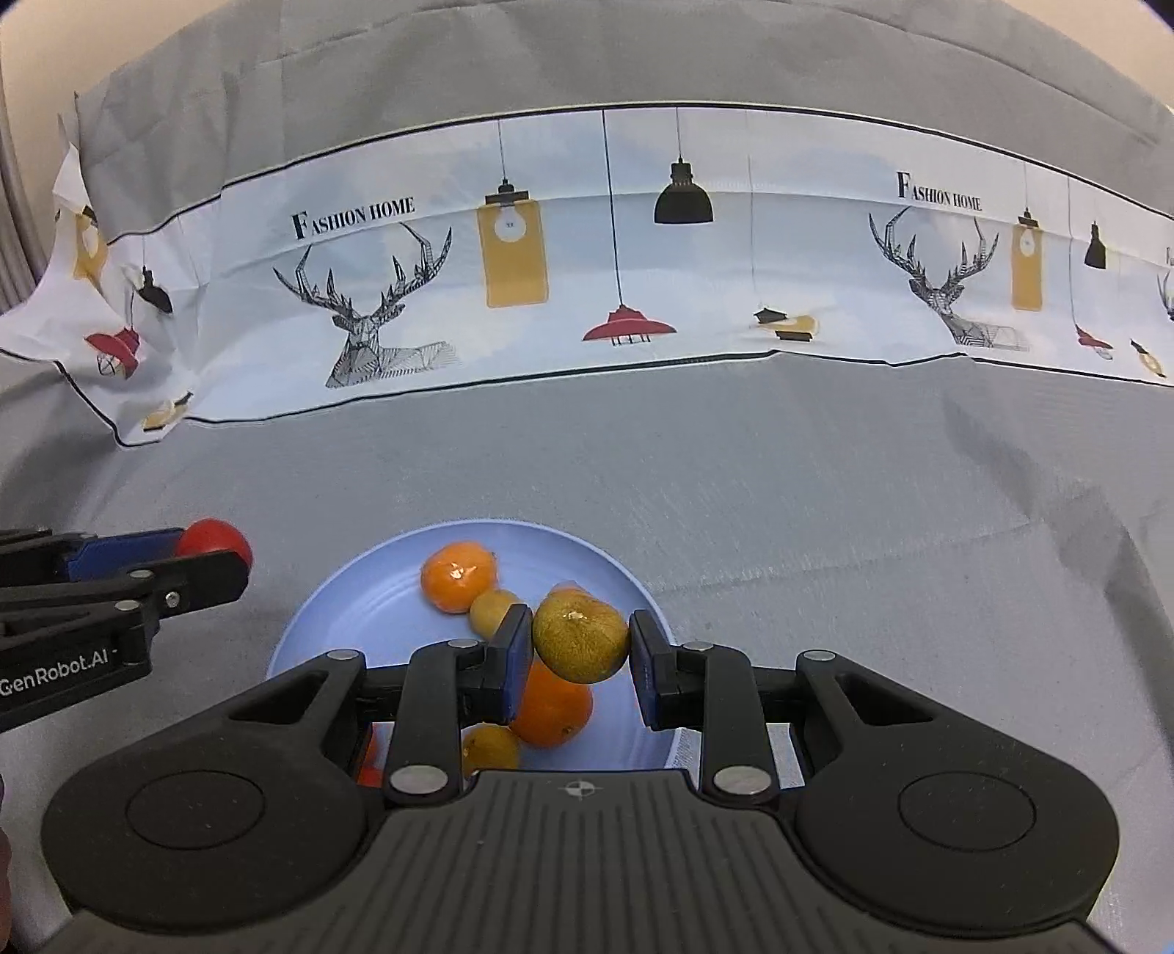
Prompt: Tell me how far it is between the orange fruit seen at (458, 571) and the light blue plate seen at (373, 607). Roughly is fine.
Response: ~6 cm.

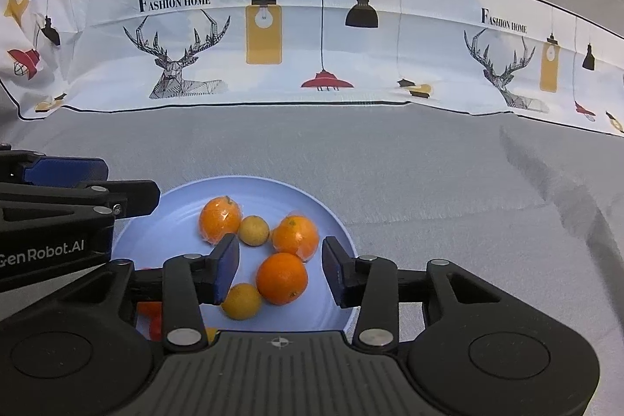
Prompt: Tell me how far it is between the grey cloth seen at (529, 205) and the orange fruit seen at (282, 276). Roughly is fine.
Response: ~31 cm.

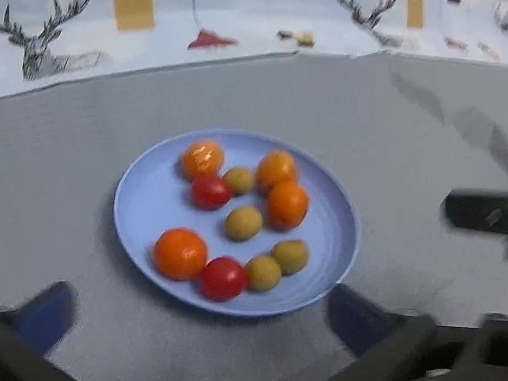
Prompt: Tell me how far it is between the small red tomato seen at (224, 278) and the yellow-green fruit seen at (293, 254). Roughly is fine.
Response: ~6 cm.

